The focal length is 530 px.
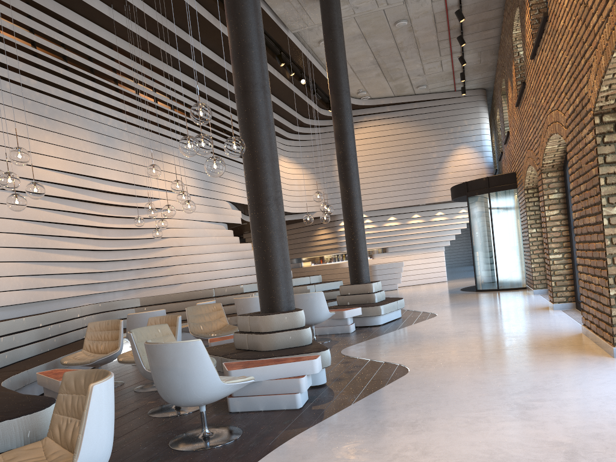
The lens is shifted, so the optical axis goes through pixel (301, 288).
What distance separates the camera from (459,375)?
486 cm

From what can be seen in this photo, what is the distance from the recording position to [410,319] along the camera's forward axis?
945cm

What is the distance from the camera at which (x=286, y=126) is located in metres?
16.1

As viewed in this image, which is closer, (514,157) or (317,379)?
(317,379)

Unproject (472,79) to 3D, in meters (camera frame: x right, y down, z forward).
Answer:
(5.15, -6.30, 16.00)

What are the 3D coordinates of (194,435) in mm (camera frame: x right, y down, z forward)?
(-789, 1080, 3902)

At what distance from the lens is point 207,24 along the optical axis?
9.79 m

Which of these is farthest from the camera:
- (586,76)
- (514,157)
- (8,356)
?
(514,157)

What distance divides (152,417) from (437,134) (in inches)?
592

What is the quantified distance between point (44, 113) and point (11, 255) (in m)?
2.11

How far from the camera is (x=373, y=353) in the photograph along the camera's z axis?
21.2 ft

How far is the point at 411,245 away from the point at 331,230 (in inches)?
117

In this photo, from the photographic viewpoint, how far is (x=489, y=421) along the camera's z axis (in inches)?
137

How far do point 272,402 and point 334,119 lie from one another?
666 cm

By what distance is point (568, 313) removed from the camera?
315 inches

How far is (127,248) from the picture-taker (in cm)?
949

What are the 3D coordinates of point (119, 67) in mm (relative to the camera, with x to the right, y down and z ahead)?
(-3152, -3813, 9164)

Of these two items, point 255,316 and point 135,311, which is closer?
point 255,316

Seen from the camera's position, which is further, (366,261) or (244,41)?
(366,261)

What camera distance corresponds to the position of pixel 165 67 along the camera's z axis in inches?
408

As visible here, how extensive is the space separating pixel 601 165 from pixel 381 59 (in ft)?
32.6

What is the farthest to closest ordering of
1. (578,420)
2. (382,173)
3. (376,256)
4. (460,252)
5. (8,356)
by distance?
(460,252), (376,256), (382,173), (8,356), (578,420)

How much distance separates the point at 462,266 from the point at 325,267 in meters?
15.2
